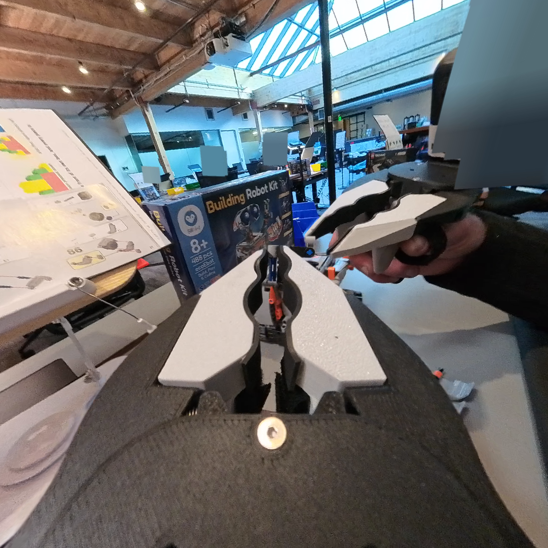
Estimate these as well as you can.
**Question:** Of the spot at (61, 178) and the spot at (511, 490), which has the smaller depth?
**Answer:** spot at (511, 490)

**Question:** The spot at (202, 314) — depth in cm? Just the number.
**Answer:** 8.5

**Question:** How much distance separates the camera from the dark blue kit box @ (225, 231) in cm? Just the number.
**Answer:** 39.7

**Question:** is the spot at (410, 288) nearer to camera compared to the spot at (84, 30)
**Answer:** Yes.

